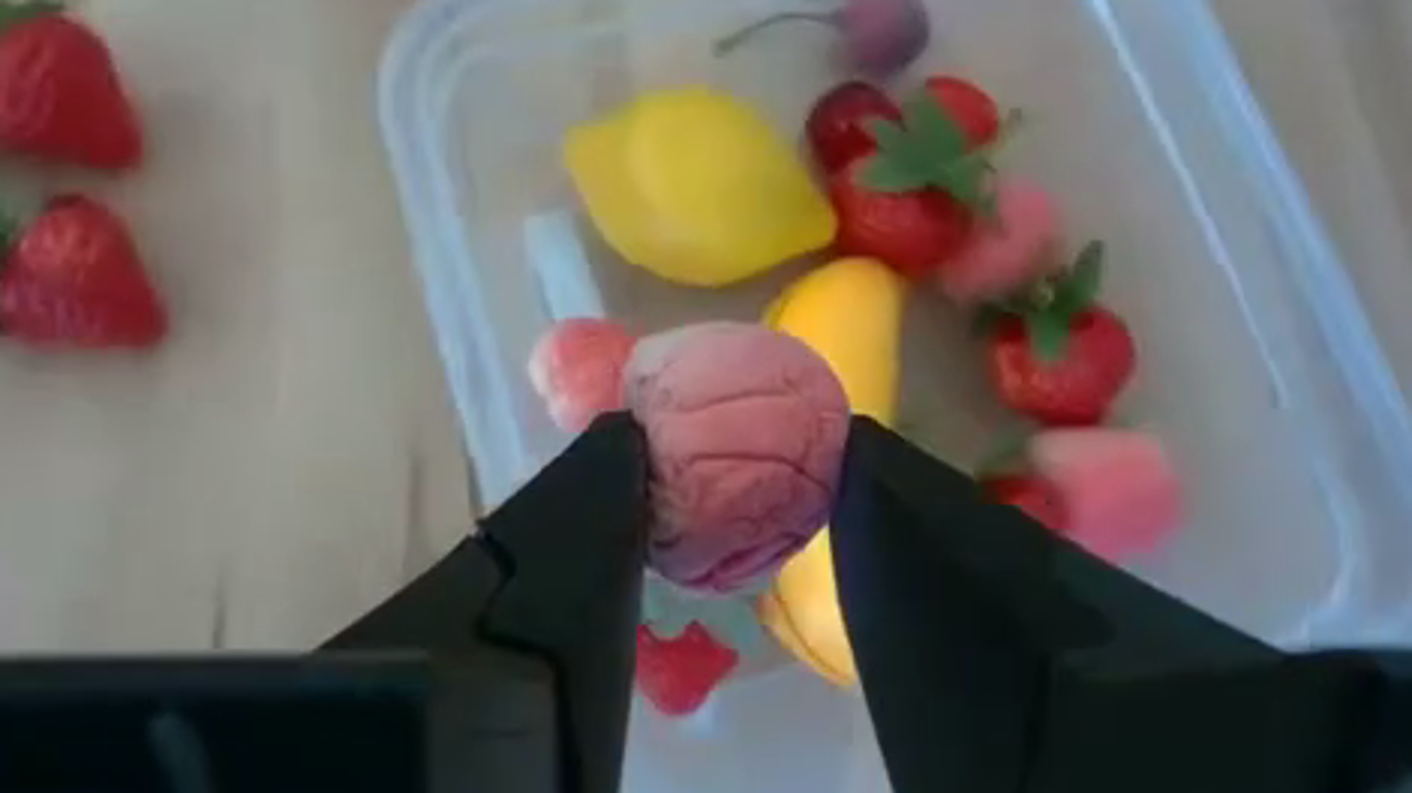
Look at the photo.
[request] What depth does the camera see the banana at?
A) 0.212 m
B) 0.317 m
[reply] A
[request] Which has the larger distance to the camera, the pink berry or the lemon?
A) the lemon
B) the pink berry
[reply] A
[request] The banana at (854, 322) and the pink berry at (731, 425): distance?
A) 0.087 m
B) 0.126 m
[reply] B
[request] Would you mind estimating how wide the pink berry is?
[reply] 0.020 m.
